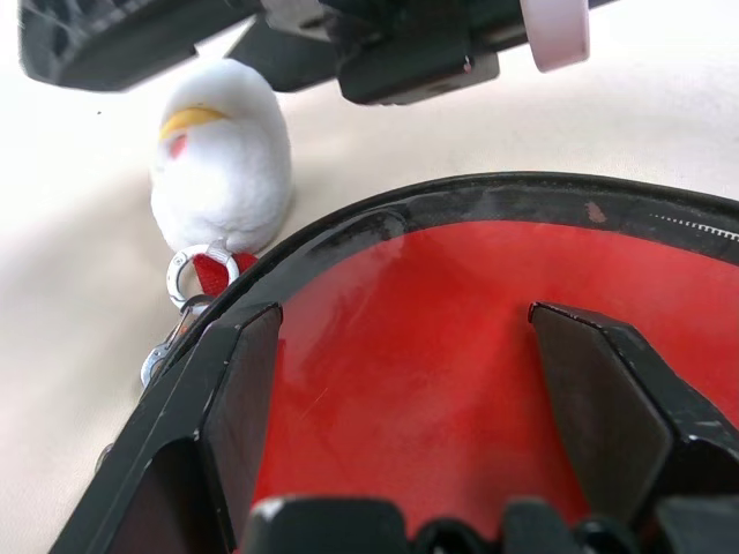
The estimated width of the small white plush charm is 4.1 cm.
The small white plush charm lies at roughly 13.5 cm from the camera.
